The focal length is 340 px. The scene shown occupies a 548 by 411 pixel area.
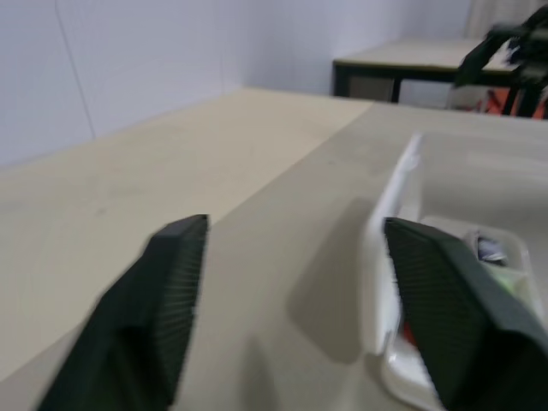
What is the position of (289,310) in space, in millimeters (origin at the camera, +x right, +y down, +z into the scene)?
(12, 79, 255)

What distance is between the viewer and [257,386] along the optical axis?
0.20 metres

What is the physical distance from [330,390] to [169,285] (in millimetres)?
170

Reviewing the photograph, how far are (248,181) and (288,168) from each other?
7.2 centimetres

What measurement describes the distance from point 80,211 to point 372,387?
37.8 cm

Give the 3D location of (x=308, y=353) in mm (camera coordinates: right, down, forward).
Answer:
(23, 96, 221)

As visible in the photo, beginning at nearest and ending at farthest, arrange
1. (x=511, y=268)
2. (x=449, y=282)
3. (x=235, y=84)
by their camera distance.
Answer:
1. (x=449, y=282)
2. (x=511, y=268)
3. (x=235, y=84)

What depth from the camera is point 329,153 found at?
0.55m

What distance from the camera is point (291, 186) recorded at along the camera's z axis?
1.491 ft

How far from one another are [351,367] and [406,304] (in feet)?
0.48

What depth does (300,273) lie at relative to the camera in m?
0.29

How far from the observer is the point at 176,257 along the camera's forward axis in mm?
72

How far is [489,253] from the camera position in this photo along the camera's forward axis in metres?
0.29

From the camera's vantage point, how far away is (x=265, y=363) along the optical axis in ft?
0.71

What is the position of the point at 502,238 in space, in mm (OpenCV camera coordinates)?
(226, 32, 331)

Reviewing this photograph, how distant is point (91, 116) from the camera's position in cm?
66.1

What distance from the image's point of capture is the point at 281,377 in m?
0.21

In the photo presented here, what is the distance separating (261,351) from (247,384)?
24mm

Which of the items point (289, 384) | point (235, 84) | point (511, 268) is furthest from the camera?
point (235, 84)

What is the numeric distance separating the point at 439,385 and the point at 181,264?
2.43 inches

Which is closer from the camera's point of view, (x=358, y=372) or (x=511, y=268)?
(x=358, y=372)

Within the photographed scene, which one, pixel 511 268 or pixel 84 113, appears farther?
pixel 84 113
